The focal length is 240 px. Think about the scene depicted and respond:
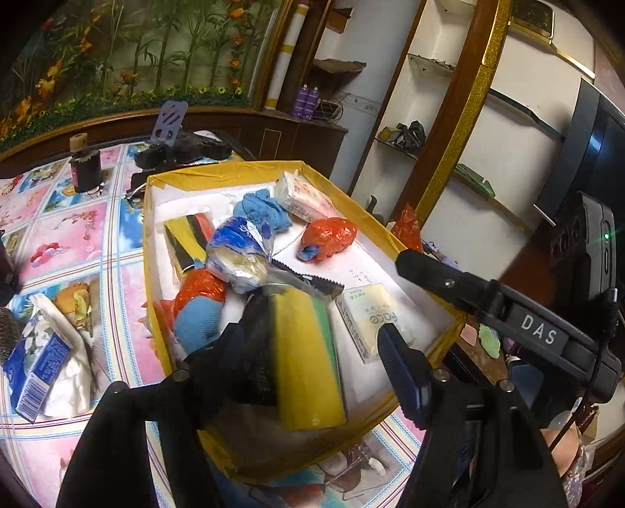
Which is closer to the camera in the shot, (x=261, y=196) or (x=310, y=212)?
(x=261, y=196)

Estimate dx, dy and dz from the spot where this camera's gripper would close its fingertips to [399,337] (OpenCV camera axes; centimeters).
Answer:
(3.9, -0.2, -3.3)

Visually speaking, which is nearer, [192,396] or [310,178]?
[192,396]

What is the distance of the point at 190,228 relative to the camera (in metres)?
0.218

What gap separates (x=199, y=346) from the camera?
0.132m

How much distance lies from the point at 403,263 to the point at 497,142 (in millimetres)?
1170

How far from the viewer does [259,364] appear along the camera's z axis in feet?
0.412

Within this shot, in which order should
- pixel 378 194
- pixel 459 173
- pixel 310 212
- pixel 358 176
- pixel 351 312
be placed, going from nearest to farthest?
pixel 351 312 < pixel 310 212 < pixel 459 173 < pixel 358 176 < pixel 378 194

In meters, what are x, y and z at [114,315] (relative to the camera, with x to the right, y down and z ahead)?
(-0.163, 0.044, 0.146)

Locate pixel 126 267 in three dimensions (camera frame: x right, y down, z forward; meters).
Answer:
(-0.180, 0.004, 0.184)

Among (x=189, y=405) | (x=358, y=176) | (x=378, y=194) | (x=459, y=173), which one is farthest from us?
(x=378, y=194)

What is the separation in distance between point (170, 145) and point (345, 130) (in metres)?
1.428

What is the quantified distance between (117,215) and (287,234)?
227 mm

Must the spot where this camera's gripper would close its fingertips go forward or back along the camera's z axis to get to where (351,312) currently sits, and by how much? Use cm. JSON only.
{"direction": "forward", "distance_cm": 6.1}

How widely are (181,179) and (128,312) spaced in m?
0.184

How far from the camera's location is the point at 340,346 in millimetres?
182

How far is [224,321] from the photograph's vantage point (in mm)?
169

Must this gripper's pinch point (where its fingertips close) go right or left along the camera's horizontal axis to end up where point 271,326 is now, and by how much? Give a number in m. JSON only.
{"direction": "left", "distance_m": 0.024}

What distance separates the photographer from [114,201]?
0.805 feet

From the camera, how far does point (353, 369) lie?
0.555 feet

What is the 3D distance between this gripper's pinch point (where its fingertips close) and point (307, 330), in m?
0.005

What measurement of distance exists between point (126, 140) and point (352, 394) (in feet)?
2.320

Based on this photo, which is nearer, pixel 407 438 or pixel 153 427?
pixel 153 427

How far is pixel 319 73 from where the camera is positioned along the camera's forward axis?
119.2 centimetres

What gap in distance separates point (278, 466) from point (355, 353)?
4.32 inches

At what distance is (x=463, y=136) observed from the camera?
84.3 cm

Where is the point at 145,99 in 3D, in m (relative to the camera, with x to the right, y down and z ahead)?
(-0.834, -0.824, 0.774)
